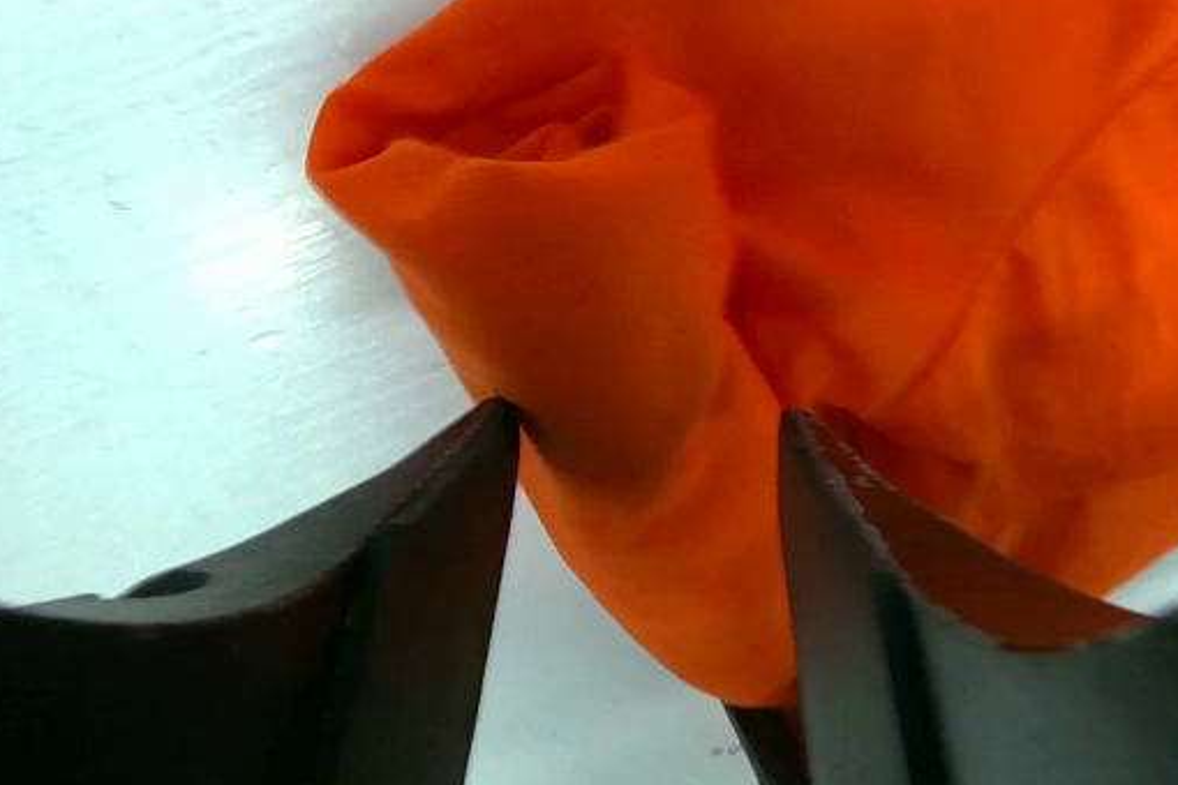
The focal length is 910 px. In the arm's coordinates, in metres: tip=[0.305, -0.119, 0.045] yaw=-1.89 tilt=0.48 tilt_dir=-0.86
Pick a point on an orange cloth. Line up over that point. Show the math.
Orange cloth: pixel (955, 105)
Where the gripper would land: (636, 399)
Error right in the image: about 0.069 m
Error up in the image: about 0.041 m
Image right, in the arm's axes = (cos(yaw), sin(yaw)) = (cos(-1.89), sin(-1.89)) = (-0.314, -0.949)
Image up, in the arm's axes = (-sin(yaw), cos(yaw)) = (0.949, -0.314)
Move = error right * image right + error up * image up = 0.069 * (-0.314, -0.949) + 0.041 * (0.949, -0.314) = (0.017, -0.078) m
Target = tip + move = (0.305, -0.119) + (0.017, -0.078) = (0.322, -0.197) m
Distance to move = sqrt(0.017^2 + (-0.078)^2) = 0.080 m
Lined up to begin with (within 0.02 m)? 0.080 >= 0.02, so no
